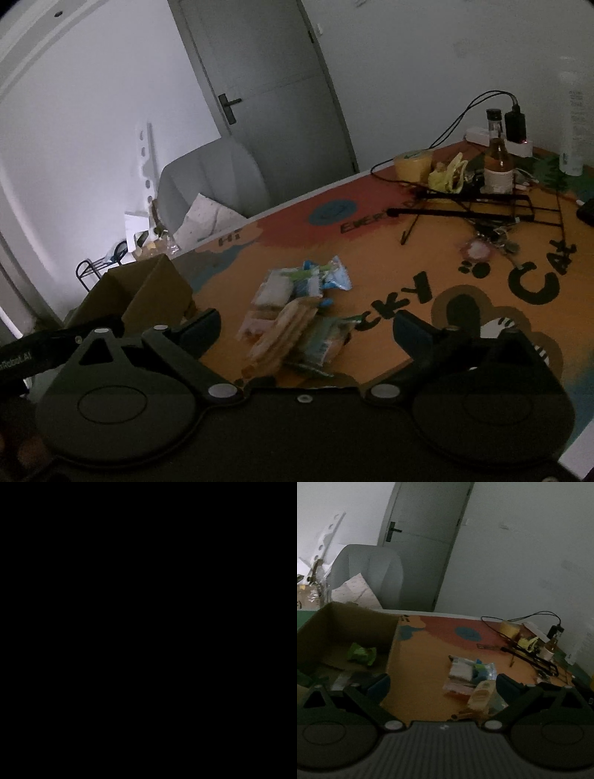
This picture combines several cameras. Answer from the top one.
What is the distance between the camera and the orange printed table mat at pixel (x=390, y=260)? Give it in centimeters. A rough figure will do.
About 35 cm

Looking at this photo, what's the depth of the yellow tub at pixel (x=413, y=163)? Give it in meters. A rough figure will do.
About 0.47 m

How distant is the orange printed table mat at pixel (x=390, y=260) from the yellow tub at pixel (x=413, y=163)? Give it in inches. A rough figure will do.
About 9 in

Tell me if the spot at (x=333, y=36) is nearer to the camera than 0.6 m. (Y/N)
N

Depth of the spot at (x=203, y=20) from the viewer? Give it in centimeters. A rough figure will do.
About 134 cm

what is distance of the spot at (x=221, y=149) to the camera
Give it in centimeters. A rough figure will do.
About 108 cm

